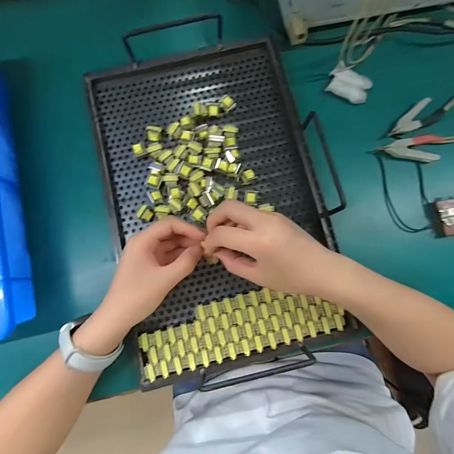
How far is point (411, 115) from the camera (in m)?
0.364
